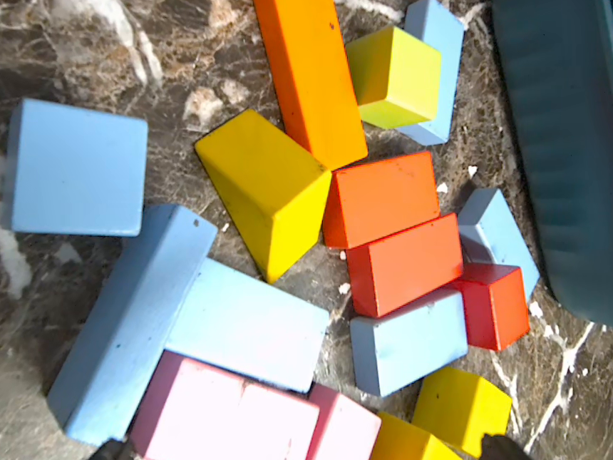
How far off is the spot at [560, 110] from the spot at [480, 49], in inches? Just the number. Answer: 2.1
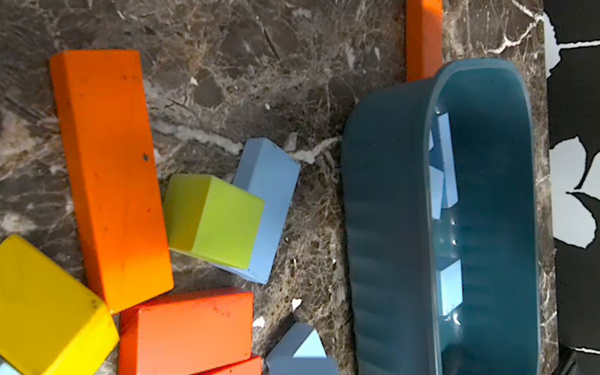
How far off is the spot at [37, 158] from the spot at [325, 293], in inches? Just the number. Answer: 6.9
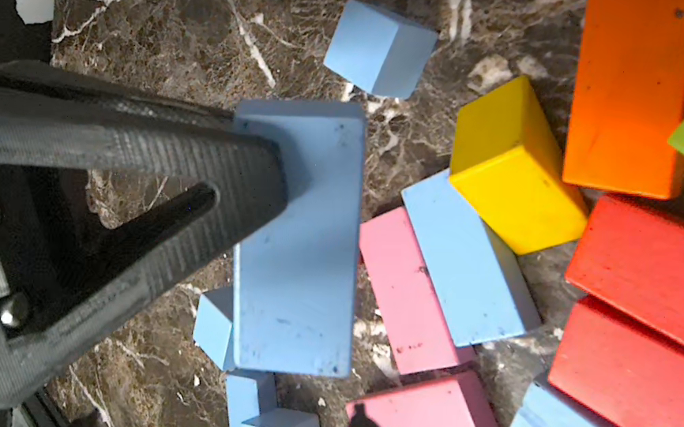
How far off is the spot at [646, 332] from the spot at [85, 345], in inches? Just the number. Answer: 6.6
